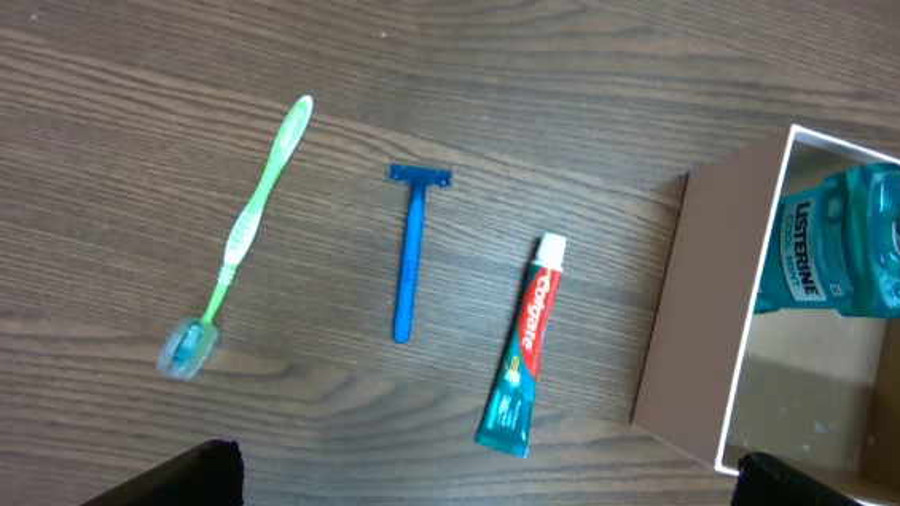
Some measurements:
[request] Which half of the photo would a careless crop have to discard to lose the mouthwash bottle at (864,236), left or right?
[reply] right
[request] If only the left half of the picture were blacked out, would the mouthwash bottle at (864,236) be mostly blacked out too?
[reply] no
